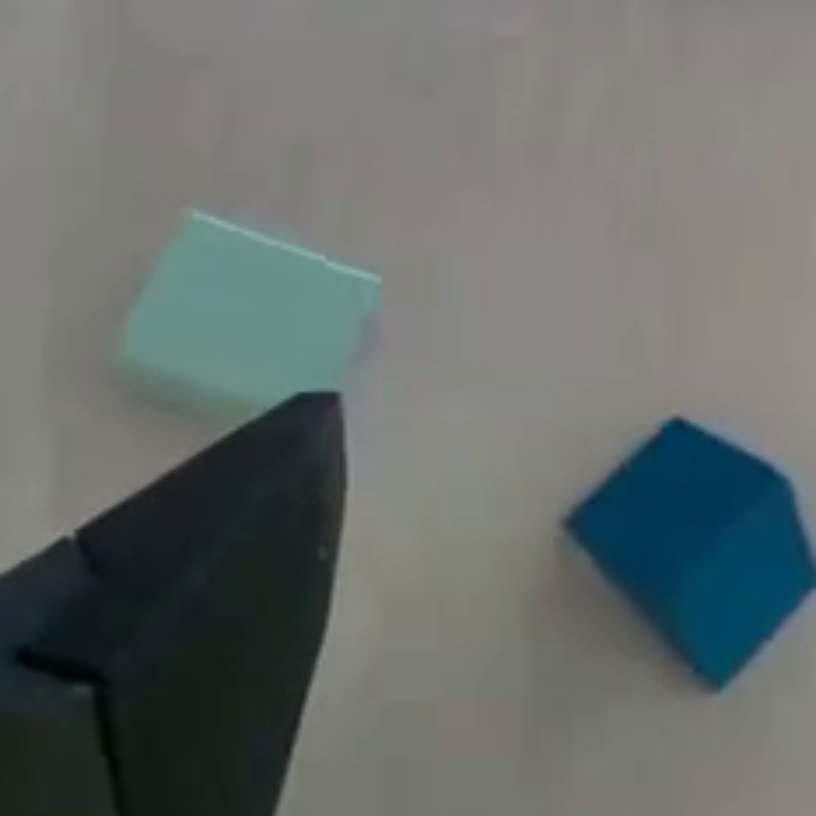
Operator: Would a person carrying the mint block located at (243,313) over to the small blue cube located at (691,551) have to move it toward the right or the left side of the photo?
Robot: right
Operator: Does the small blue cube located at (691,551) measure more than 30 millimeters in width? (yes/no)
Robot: yes
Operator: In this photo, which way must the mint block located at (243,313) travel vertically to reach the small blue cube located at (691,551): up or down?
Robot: down
